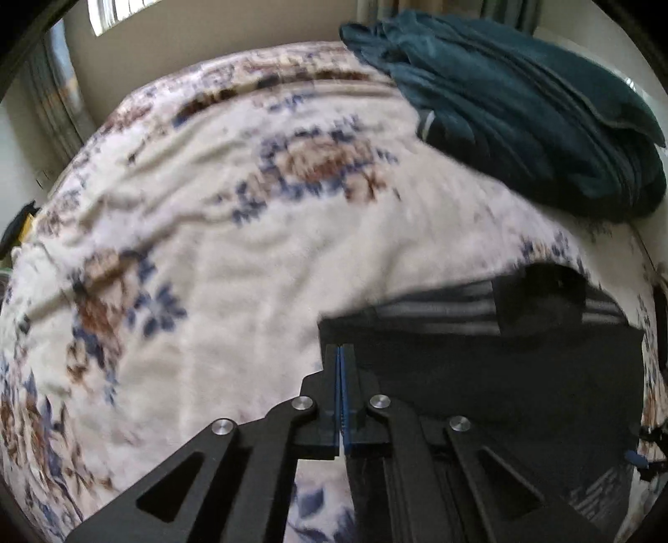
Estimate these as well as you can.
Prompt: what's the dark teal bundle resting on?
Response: It's resting on the floral blanket on the bed.

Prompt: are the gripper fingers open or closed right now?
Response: closed, tips together

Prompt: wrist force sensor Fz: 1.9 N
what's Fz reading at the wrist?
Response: The wrist force sensor reads 1.9 N on Fz.

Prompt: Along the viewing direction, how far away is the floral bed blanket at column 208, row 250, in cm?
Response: about 23.5 centimeters

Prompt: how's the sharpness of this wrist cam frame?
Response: a bit soft and grainy

